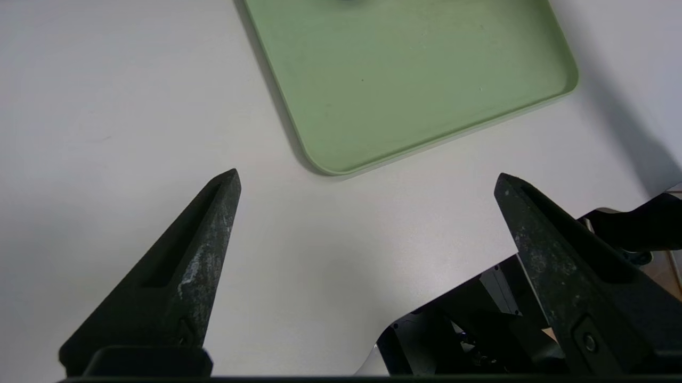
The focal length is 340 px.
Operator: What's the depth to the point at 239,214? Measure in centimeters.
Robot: It's about 29.4 cm away.
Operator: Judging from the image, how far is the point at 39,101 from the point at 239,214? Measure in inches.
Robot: The distance is about 6.9 in.
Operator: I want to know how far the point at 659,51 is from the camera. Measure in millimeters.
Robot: 516 mm or so.
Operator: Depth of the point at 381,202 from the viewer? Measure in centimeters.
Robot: It's 33.5 cm away.
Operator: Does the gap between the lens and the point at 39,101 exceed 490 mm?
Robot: no
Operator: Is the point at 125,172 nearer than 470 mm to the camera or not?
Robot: yes
